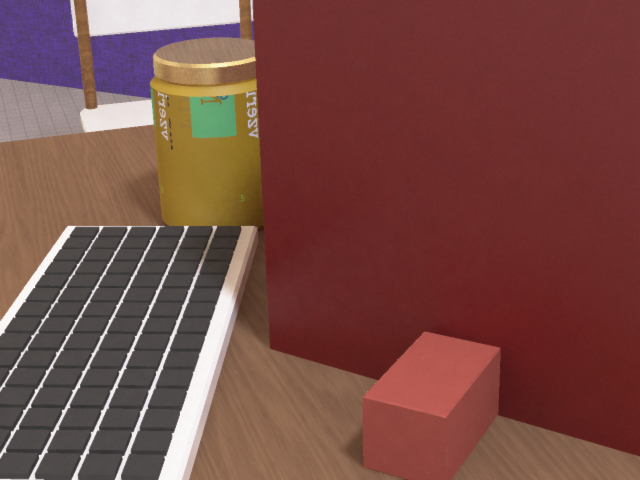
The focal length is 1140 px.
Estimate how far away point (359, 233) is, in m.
0.57
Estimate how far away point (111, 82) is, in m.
4.48
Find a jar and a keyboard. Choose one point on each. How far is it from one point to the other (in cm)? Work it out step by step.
Jar: at (207, 133), depth: about 73.8 cm
Keyboard: at (119, 351), depth: about 59.4 cm
Difference across the image: about 13.1 cm
Depth difference = 73.8 - 59.4 = 14.4 cm
Total distance = sqrt(difference across the image^2 + depth difference^2) = sqrt(13.1^2 + 14.4^2) = 19.5 cm
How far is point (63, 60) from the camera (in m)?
4.56
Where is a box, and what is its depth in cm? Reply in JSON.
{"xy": [431, 408], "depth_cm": 49.4}
